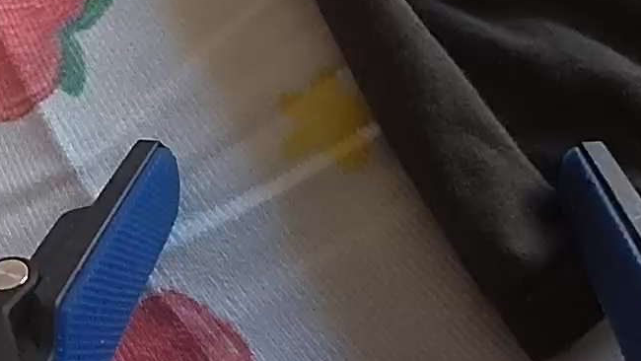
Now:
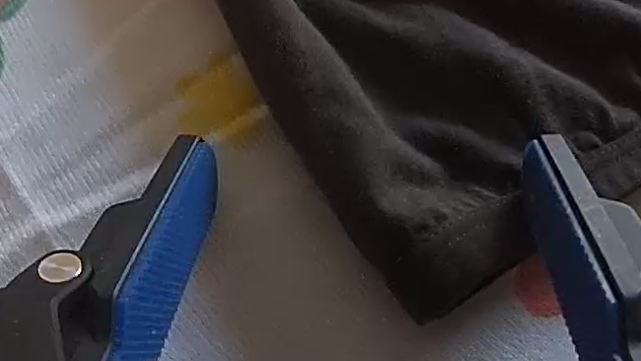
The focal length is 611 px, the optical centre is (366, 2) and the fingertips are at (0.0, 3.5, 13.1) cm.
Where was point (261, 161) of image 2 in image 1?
[370, 186]
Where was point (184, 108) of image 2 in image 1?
[288, 129]
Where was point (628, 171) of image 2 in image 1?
out of view
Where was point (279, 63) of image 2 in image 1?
[405, 84]
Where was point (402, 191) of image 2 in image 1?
[535, 225]
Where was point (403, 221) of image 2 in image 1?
[536, 256]
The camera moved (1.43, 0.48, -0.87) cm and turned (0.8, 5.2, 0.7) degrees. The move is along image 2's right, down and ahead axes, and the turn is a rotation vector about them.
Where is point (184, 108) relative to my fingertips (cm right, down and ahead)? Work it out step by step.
Same point in image 1: (288, 129)
Lens distortion: too large to triangulate
Depth ≈ 14.1 cm
Right of the camera ≈ -4.4 cm
Down from the camera ≈ 2.6 cm
From the fingertips = (right, down, depth) - fingertips = (-4.4, 2.6, 14.1) - (0.0, 3.5, 13.1) = (-4.4, -0.9, 1.0) cm
Between the fingers? maybe
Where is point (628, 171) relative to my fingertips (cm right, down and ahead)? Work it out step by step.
Same point in image 1: out of view, so can't triangulate
Depth ≈ 13.6 cm
Right of the camera ≈ 6.4 cm
Down from the camera ≈ 4.1 cm
From the fingertips = (right, down, depth) - fingertips = (6.4, 4.1, 13.6) - (0.0, 3.5, 13.1) = (6.4, 0.6, 0.5) cm
Between the fingers? no
